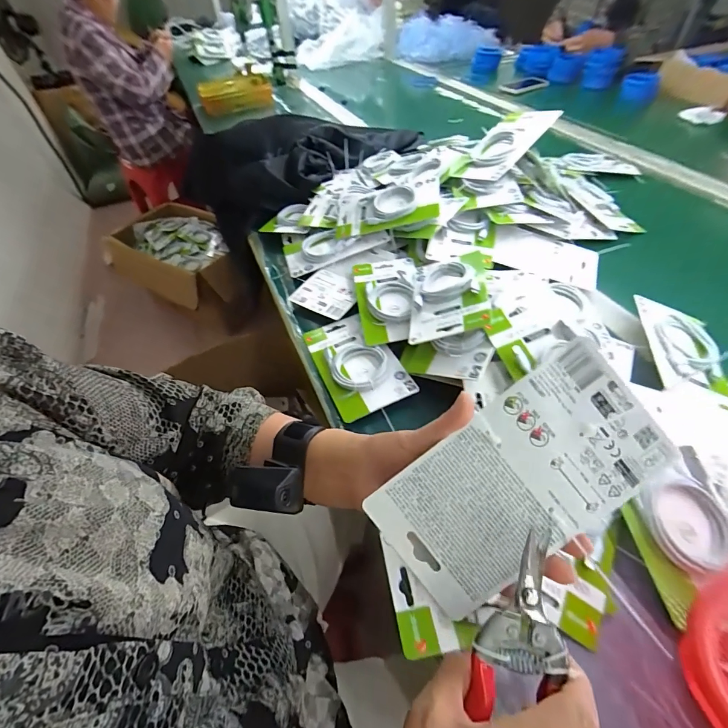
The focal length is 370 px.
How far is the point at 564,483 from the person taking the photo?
0.232 meters

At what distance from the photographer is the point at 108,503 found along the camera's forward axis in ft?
0.654

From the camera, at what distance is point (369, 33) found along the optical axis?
5.089ft

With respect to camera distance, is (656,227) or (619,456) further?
(656,227)

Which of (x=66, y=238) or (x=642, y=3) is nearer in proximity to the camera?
(x=642, y=3)

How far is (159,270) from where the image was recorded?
1441mm

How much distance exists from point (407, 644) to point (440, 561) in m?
0.115

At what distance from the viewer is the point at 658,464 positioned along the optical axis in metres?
0.229

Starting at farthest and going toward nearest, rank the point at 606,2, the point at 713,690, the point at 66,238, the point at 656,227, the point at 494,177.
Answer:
the point at 66,238
the point at 606,2
the point at 656,227
the point at 494,177
the point at 713,690

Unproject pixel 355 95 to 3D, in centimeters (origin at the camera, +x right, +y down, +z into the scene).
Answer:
(-4.0, -131.4, 178.5)

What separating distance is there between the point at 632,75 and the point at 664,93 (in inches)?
4.19

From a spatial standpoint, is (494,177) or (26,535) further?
(494,177)

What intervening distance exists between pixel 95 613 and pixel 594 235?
79.8 cm

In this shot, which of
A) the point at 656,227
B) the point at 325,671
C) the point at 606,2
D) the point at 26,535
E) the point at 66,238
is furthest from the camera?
the point at 66,238

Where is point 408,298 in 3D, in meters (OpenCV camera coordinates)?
(0.066, -0.098, 0.544)

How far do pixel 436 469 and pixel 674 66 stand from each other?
1.635 metres

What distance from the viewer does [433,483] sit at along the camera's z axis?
238mm

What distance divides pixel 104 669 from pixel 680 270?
2.740 ft

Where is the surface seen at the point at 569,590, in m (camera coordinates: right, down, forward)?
(0.171, 0.189, 0.305)

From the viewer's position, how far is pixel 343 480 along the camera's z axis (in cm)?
28.9

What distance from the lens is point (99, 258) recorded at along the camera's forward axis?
1.995 meters

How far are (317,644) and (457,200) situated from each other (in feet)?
2.066

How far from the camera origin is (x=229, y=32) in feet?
6.369
